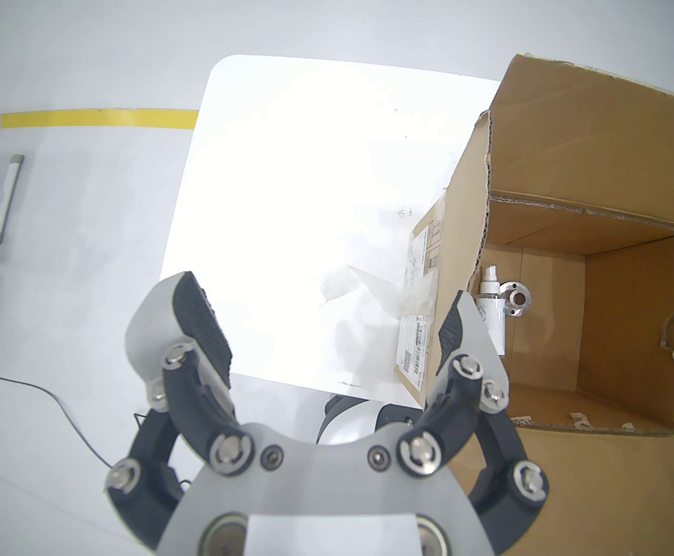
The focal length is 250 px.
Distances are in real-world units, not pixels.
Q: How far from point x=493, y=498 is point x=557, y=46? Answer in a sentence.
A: The actual distance between point x=557, y=46 and point x=493, y=498 is close to 1.851 meters.
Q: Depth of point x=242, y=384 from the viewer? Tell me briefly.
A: Point x=242, y=384 appears at a camera distance of 1.015 meters.
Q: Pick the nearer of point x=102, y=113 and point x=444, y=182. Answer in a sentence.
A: In the depth comparison of point x=102, y=113 and point x=444, y=182, the closer one is point x=444, y=182.
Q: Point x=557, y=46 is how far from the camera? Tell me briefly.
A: Looking through the camera, point x=557, y=46 is about 1.039 meters away.
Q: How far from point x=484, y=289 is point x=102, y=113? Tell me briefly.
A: Between point x=102, y=113 and point x=484, y=289, the distance is 1.817 meters.
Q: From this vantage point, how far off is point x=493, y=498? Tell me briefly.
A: The picture puts point x=493, y=498 at a depth of 0.061 meters.
